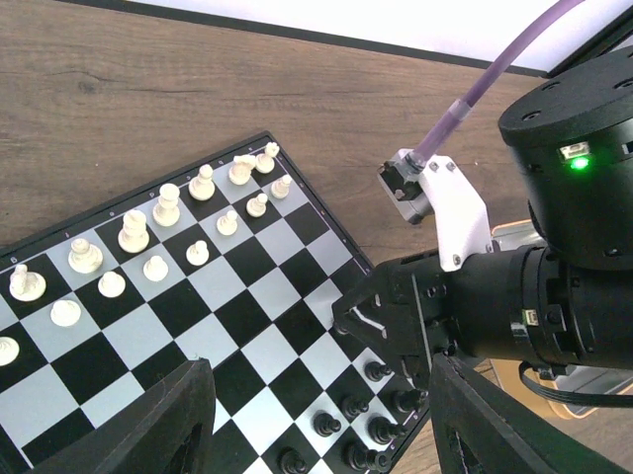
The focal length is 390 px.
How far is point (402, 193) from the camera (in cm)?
21.7
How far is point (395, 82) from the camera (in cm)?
49.0
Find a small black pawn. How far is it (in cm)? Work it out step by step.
Position in the image: (326, 425)
Edge pixels: (317, 415), (334, 432)
Size in pixels = sqrt((334 - 317)^2 + (432 - 415)^2) = 24 px
Real size: about 1.6 cm
Depth = focal length * real size / size in pixels = 390 * 1.6 / 24 = 26.0 cm
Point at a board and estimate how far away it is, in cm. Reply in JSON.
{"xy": [249, 311], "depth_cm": 28.8}
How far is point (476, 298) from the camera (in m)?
0.19
